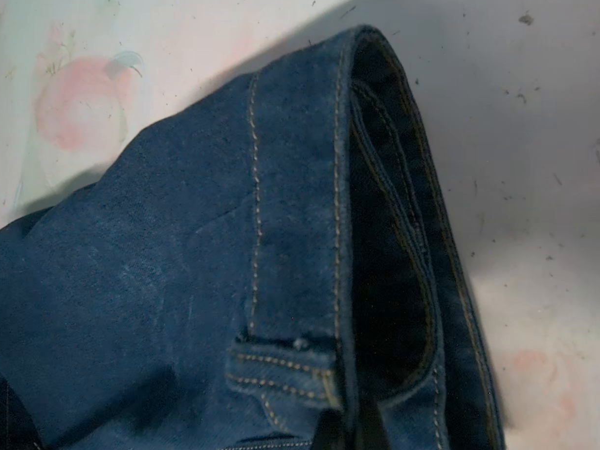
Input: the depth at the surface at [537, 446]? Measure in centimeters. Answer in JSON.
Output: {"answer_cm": 12.2}
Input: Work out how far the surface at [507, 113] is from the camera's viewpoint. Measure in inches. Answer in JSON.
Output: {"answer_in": 4.9}
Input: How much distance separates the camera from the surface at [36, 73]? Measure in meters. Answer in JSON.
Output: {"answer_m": 0.369}
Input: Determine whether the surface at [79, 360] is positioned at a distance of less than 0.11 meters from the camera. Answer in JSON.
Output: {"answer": false}
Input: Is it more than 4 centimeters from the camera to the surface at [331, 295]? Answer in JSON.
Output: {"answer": true}
